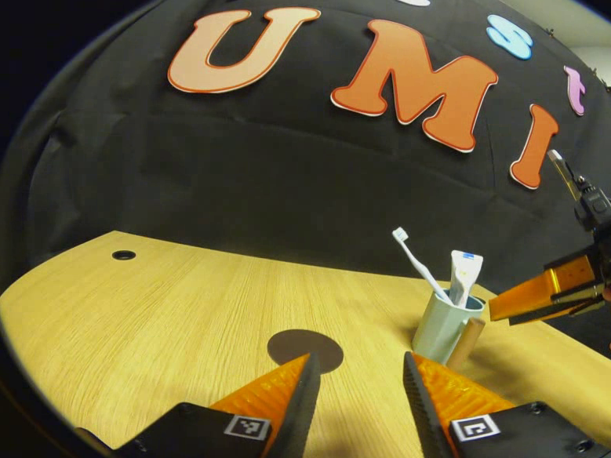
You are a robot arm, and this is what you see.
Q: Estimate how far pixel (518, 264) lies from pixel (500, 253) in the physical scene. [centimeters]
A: approx. 10.3 centimeters
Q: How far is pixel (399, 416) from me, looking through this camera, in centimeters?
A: approx. 18.4 centimeters
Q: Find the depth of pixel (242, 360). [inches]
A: approx. 10.0 inches
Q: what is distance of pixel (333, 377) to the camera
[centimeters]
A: approx. 24.7 centimeters
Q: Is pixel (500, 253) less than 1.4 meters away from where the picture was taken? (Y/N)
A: Y
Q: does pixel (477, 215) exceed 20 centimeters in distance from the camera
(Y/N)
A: Y
